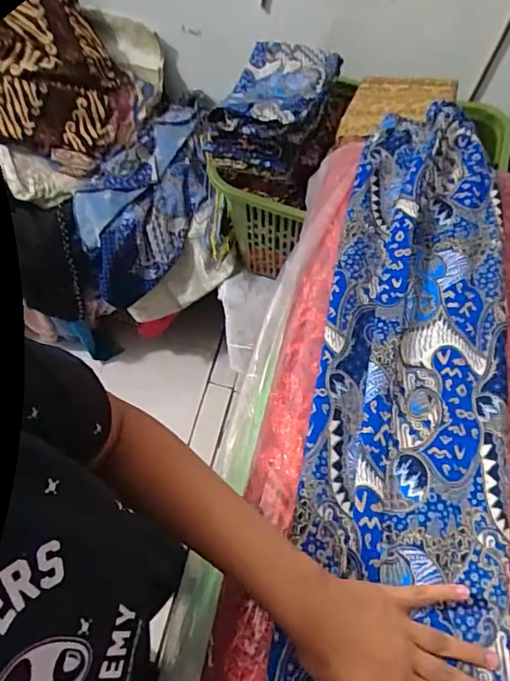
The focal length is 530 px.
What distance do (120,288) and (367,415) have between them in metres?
0.881

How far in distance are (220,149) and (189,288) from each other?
1.317ft

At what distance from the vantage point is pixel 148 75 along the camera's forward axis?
117.5 centimetres

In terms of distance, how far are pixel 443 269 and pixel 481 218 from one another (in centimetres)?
8.4

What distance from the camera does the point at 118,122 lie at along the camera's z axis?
1.143 meters

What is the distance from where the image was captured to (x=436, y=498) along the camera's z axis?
1.417ft

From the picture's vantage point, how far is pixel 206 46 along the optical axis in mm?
1112

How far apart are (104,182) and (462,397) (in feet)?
2.977

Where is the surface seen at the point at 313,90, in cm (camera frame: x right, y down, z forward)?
(10.5, -44.6, 94.0)

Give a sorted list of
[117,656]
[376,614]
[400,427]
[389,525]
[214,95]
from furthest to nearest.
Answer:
[214,95]
[400,427]
[389,525]
[376,614]
[117,656]

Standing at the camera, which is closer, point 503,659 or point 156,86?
point 503,659

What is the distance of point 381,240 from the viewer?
573 millimetres

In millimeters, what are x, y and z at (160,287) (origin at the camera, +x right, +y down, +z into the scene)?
(-227, -126, 1255)

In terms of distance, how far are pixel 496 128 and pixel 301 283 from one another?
2.378 feet

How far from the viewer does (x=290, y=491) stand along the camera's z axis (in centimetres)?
43.8

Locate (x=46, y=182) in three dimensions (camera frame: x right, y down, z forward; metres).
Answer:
(-0.439, -0.332, 1.108)

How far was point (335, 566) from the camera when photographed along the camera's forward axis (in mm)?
407

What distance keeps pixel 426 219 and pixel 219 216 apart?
68.0 cm

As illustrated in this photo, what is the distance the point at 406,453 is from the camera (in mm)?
454

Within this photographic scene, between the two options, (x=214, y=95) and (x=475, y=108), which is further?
(x=214, y=95)

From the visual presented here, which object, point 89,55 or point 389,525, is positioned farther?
point 89,55

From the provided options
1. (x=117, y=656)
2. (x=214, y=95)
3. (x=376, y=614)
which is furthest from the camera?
(x=214, y=95)

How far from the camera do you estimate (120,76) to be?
3.730 ft
